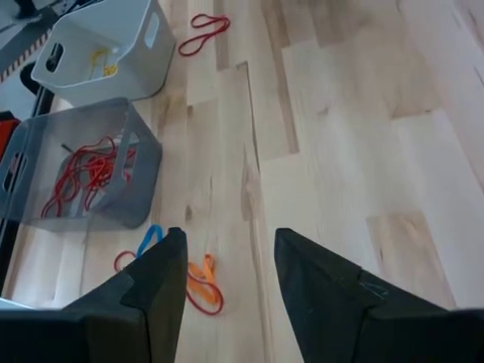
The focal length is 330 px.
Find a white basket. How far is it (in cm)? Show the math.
Pixel: (115, 31)
Edges: (37, 60), (173, 43)
Span in the image = sqrt((173 - 37)**2 + (60 - 43)**2) = 137 px
Real span ~ 21.7 cm
Distance = focal length * real span / span in the image = 330 * 21.7 / 137 = 52.3 cm
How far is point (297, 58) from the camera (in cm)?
39.1
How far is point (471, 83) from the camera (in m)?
0.29
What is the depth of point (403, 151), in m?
0.29
